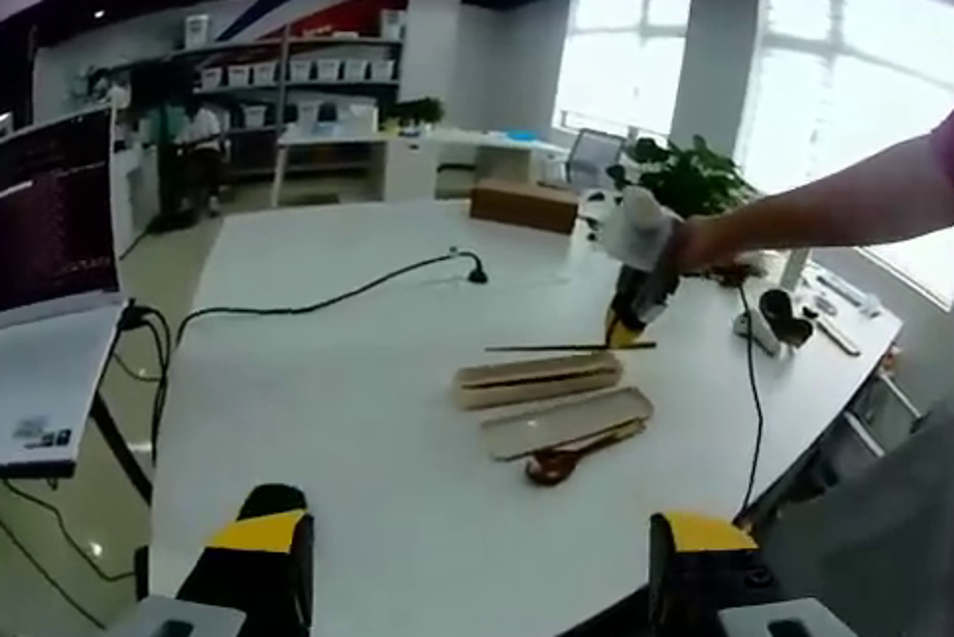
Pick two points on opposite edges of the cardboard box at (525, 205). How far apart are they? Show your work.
Real size ~ 30.4 cm
Edge pixels: (471, 196), (576, 214)
Size in pixels = sqrt((576 - 471)**2 + (214 - 196)**2) = 107 px
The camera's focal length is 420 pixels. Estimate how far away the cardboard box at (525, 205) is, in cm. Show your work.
Depth = focal length * real size / size in pixels = 420 * 30.4 / 107 = 119.3 cm
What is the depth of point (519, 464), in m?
0.43
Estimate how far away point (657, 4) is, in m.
2.91
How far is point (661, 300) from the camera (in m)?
0.44
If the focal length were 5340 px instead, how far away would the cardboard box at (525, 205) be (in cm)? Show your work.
Depth = focal length * real size / size in pixels = 5340 * 30.4 / 107 = 1517.2 cm
